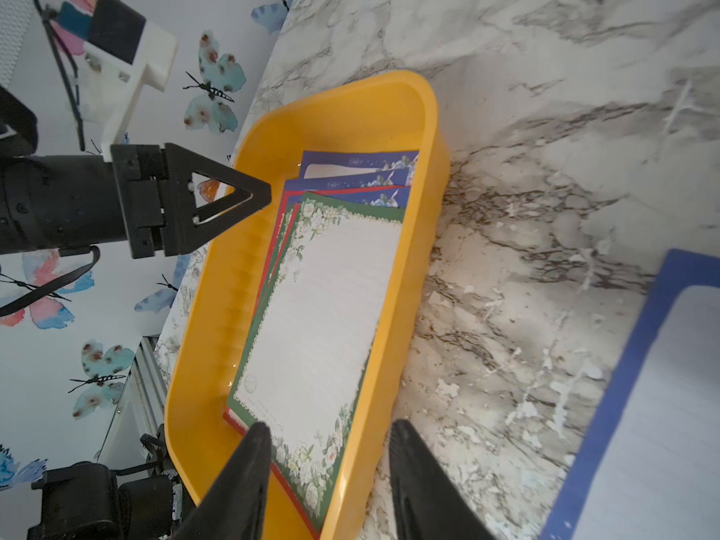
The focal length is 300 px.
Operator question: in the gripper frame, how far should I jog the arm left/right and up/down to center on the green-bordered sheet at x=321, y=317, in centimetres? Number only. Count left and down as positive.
0.2, 8.7
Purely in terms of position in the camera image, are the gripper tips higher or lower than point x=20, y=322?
lower
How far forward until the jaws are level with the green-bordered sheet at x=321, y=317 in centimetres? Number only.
18.6
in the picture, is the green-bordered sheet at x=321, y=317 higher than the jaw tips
yes
